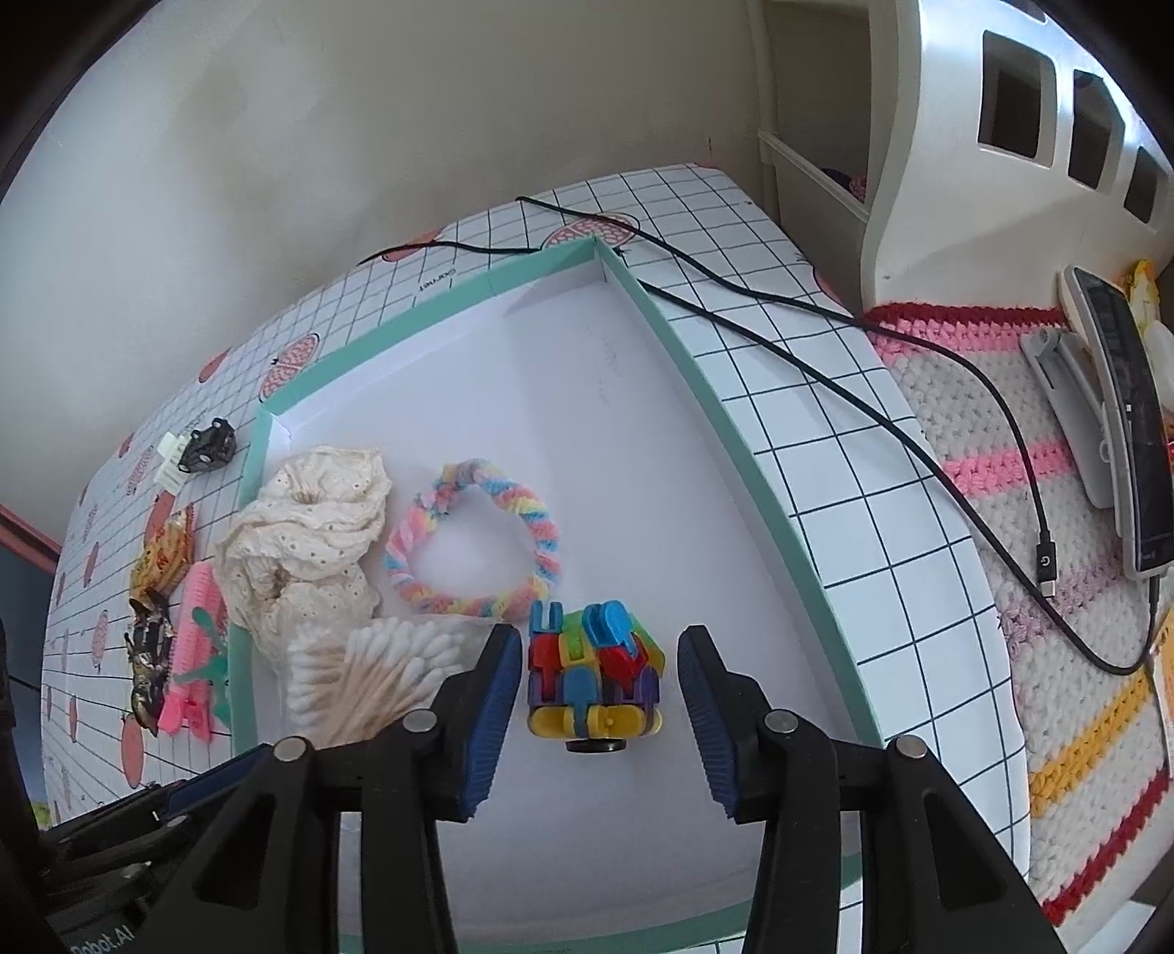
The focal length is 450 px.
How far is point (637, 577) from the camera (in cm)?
15.7
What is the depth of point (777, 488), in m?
0.162
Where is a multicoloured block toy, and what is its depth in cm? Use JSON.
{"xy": [596, 667], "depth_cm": 11.1}
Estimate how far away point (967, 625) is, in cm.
12.1
